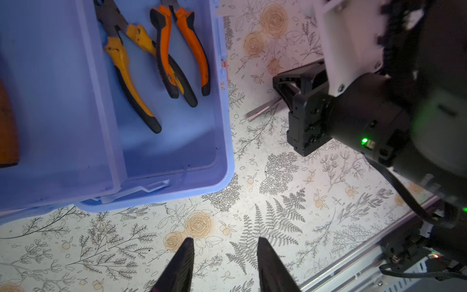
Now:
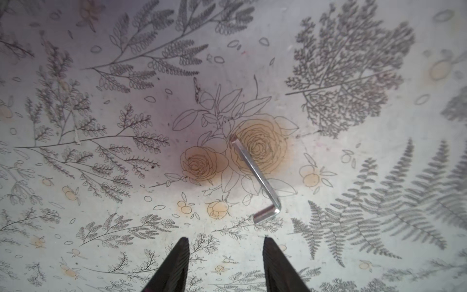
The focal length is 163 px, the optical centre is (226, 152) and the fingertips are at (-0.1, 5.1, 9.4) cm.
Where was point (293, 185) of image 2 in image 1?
[220, 236]
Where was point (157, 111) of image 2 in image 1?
[149, 222]
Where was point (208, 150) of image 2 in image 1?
[176, 233]
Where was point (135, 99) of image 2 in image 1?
[139, 220]
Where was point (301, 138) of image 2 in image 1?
[215, 215]
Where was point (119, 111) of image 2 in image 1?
[131, 227]
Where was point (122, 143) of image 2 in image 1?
[132, 243]
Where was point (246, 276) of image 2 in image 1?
out of view
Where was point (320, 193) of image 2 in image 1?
[232, 236]
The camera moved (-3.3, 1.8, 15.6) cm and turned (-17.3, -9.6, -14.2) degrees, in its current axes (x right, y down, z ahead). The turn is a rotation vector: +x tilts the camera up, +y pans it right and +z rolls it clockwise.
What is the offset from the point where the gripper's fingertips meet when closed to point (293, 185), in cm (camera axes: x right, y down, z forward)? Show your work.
Same point in image 1: (220, 236)
Lens distortion: small
With the camera's turn undone = (220, 236) rotated by (17.3, 9.6, 14.2) degrees = (234, 181)
Disparity in x = 234 - 293 = -59 px
Pixels from centre = 234 - 226 = 8 px
Depth = (focal length × move right - pixels from centre × move ahead) / disparity = (163 × (-3.3) - 8 × 15.6) / (-59) = (-537.9 - 124.8) / (-59) = -662.7 / (-59) = 11.2 cm
Right of the camera ≈ 4.6 cm
Down from the camera ≈ 2.1 cm
Offset = (right, down, depth) - fingertips = (4.6, 2.1, 11.2) - (-0.1, 5.1, 9.4) = (4.7, -3.0, 1.8) cm
Between the fingers? no
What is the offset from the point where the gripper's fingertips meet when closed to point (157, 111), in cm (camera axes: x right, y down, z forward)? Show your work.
Same point in image 1: (149, 222)
Lens distortion: small, but non-square pixels can throw off triangulation
Depth ≈ 10.4 cm
Right of the camera = (x - centre x) × depth / focal length = (157 - 226) × 10.4 / 163 = -4.4 cm
Down from the camera = (y - centre y) × depth / focal length = (111 - 152) × 10.4 / 163 = -2.6 cm
Offset = (right, down, depth) - fingertips = (-4.4, -2.6, 10.4) - (-0.1, 5.1, 9.4) = (-4.3, -7.7, 1.0) cm
Between the fingers? no
